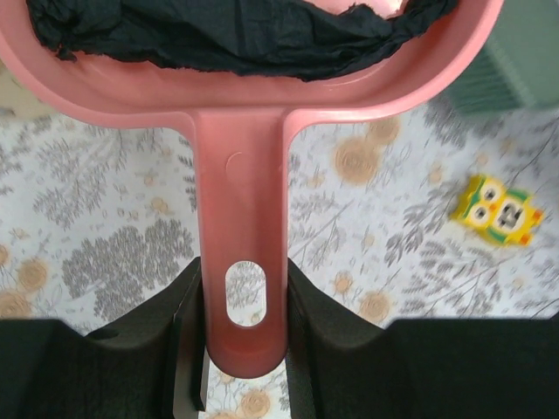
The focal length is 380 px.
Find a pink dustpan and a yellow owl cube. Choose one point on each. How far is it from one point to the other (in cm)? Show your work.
Pink dustpan: at (239, 115), depth ~ 10.2 cm
Yellow owl cube: at (494, 211), depth ~ 34.0 cm
Gap across the image ~ 22.8 cm
Depth gap = 34.0 - 10.2 = 23.8 cm
Total distance = sqrt(gap across the image**2 + depth gap**2) = sqrt(22.8**2 + 23.8**2) = 33.0 cm
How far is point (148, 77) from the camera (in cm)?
12.2
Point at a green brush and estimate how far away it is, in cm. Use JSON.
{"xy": [527, 70], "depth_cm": 26.2}
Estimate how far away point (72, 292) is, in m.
0.363
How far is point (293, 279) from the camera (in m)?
0.112
